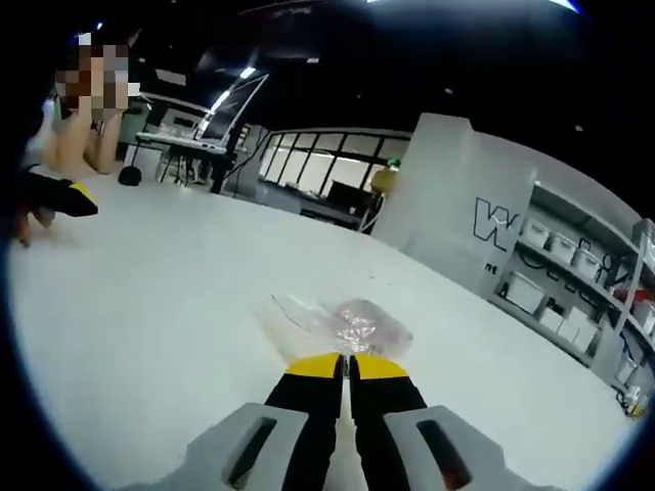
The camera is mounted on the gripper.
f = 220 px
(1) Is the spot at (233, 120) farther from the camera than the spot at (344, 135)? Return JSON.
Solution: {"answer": false}
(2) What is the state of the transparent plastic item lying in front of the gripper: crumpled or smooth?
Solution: Crumpled
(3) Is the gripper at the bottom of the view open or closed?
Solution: The gripper is closed.
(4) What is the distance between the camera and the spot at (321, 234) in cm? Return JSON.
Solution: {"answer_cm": 62.6}
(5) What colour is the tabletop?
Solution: The tabletop is white.
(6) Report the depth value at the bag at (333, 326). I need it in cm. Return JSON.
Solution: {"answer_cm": 19.7}
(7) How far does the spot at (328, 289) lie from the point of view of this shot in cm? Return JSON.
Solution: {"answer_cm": 27.4}
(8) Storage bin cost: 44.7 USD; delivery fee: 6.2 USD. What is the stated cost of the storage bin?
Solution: The stated cost of the storage bin is 44.7 USD.
